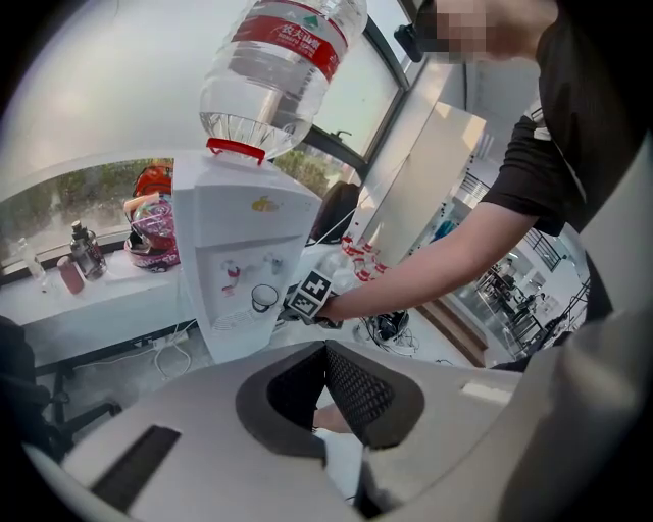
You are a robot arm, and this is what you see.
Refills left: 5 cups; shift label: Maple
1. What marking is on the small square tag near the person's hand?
It has a blocky black and white pattern.
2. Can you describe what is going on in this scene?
A person in a dark short-sleeved top is reaching toward the front of a white water dispenser, which has a large clear bottle upside down on top. The dispenser stands near large windows, with bottles and a colourful bag on the ledge to its left. Part of a pale device with dark gripping pads fills the bottom of the view.
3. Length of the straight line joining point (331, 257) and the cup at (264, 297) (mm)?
692
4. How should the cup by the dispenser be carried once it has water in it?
Keep it upright and move slowly.
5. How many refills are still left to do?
There are 5 cups left to refill.
